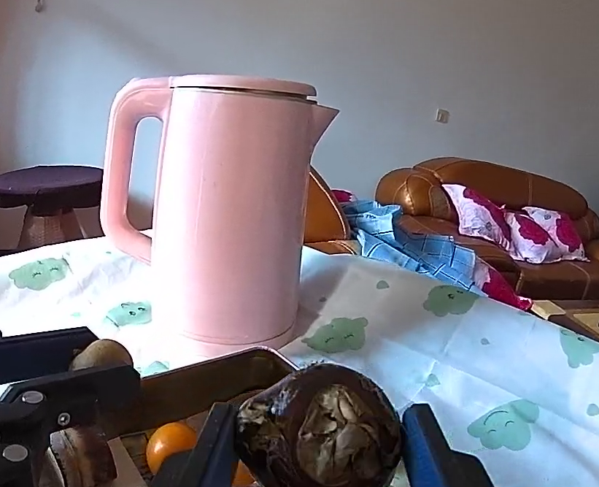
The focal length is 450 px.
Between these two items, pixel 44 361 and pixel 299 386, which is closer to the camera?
pixel 299 386

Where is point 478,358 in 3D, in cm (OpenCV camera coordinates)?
(15.7, 9.8, 35.9)

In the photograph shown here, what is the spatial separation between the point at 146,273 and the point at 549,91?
356.7 centimetres

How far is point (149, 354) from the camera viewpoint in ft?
1.150

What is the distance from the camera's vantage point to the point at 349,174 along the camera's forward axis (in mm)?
2731

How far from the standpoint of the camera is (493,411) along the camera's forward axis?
1.047 feet

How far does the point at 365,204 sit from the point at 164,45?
4.791ft

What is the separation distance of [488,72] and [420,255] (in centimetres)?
205.3

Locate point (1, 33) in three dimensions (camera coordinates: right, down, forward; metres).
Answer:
(-1.569, -1.168, 1.800)

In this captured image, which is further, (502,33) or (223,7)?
(502,33)

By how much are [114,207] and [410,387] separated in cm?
30.7

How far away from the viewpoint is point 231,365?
28.6 cm

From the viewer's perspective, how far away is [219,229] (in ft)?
1.119

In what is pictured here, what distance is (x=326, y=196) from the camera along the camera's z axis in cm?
135.6

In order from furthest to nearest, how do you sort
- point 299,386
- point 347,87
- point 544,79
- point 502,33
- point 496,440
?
point 544,79, point 502,33, point 347,87, point 496,440, point 299,386

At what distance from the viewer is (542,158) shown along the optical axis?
10.375 feet

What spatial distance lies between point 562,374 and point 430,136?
270.8 centimetres

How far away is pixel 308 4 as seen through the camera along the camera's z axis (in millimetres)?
2335

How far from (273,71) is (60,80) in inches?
45.95

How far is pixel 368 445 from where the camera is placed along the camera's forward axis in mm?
100

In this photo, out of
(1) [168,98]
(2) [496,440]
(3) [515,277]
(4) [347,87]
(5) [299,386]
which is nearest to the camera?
(5) [299,386]

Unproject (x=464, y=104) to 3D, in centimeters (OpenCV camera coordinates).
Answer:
(111.2, -98.3, 283.5)

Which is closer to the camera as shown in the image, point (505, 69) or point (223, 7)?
point (223, 7)
